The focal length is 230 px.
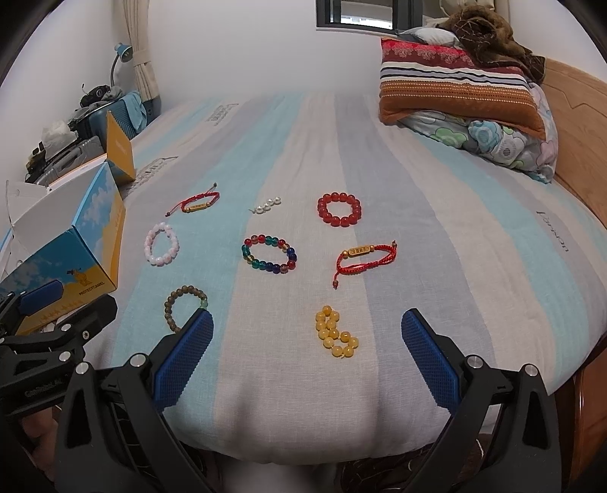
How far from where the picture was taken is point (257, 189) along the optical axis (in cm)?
40.3

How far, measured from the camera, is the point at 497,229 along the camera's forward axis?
0.328 meters

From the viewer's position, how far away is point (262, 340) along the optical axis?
0.210m

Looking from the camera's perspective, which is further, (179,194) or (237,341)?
(179,194)

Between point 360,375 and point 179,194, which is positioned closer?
point 360,375

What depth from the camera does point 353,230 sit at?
320mm

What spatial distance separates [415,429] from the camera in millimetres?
141

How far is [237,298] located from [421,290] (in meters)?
0.209

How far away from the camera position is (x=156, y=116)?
1071 millimetres

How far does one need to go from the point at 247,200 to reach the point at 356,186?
0.641 feet

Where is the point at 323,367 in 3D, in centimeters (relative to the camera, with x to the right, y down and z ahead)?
(1.2, 10.8, 19.1)

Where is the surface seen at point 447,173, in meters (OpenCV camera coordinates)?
(0.342, -0.184, 0.488)

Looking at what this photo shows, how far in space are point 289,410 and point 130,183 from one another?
0.644 m

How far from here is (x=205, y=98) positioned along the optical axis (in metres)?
1.044

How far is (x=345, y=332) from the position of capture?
21.2 centimetres

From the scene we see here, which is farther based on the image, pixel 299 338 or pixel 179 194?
pixel 179 194

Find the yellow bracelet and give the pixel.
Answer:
(336, 336)
